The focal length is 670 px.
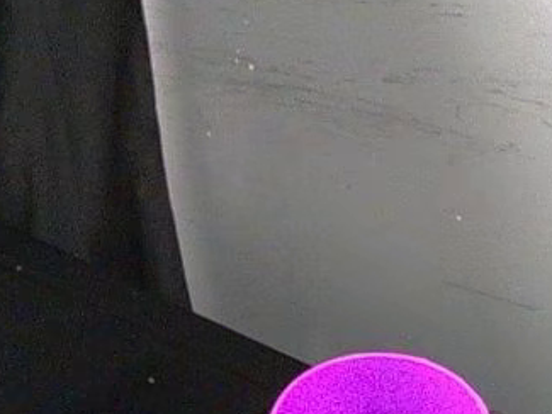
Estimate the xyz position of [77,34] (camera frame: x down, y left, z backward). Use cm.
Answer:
(-23.7, 27.1, -93.7)

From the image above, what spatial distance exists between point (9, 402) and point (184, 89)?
56.1cm

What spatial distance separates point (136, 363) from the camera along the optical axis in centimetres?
59.5

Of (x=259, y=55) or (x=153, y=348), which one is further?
(x=259, y=55)

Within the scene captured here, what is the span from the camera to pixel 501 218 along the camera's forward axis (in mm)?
741

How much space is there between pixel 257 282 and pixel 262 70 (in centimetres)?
33.1

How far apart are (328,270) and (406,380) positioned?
78.0cm

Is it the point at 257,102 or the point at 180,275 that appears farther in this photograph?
the point at 180,275

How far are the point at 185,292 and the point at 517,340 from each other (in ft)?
1.648

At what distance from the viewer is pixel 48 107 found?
0.965 m

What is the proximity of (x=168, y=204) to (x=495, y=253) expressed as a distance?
47.0 centimetres

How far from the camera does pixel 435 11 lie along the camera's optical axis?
716 mm

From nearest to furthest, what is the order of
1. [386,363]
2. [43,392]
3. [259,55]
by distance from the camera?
1. [386,363]
2. [43,392]
3. [259,55]

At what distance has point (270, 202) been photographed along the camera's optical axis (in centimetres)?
96.3

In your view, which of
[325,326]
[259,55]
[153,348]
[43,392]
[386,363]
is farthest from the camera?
[325,326]

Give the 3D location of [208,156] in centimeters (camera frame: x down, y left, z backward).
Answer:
(-7.5, 10.0, -101.6)

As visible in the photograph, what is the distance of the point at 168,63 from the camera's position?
3.304ft

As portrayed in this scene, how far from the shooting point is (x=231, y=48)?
36.16 inches

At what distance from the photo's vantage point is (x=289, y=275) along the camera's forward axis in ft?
3.246

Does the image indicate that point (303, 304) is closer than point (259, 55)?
No

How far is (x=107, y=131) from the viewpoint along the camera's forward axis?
97.7 cm

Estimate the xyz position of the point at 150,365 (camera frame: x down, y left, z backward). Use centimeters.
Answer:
(13.7, 10.8, -59.1)

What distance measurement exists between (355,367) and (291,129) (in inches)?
29.61
